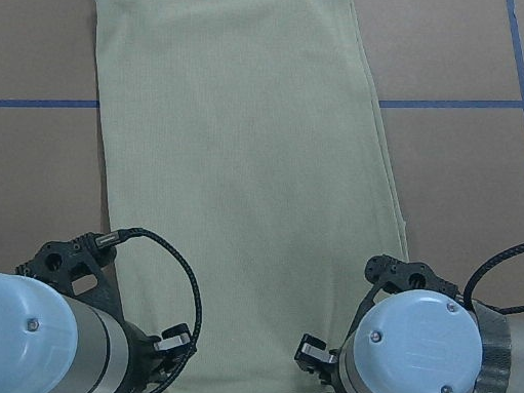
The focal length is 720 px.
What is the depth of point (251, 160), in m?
0.862
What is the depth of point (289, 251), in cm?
82.6
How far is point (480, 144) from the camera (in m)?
0.887
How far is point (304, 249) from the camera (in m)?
0.827
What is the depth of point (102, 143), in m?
0.870
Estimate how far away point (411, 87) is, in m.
0.905
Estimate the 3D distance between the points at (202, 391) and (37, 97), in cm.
41.3
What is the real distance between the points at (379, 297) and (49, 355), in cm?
48.8
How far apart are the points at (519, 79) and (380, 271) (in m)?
0.420
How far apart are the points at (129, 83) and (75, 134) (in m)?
0.093
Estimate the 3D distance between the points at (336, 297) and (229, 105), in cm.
26.8
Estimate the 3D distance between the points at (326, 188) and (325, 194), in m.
0.008
